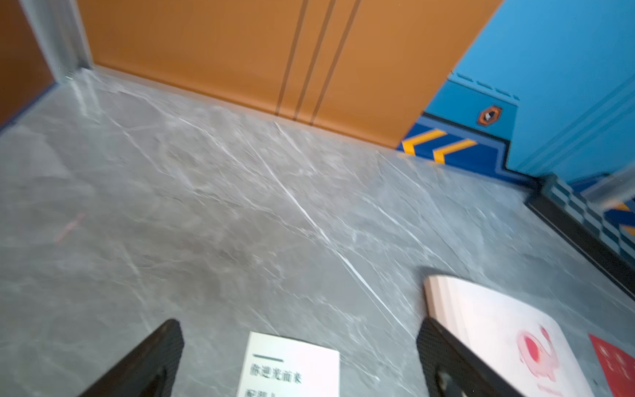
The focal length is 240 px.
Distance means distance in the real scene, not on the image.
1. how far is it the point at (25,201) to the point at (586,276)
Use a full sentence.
Taking depth into account, the point at (25,201) and the point at (586,276) are 84.8 cm apart.
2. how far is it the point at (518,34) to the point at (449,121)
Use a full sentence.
Taking depth into account, the point at (518,34) and the point at (449,121) are 15.7 cm apart.
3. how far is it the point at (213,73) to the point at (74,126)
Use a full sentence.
Taking depth into account, the point at (213,73) and the point at (74,126) are 21.5 cm apart.
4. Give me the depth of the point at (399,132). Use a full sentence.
From the viewpoint of this photo, the point at (399,132) is 53.2 cm away.
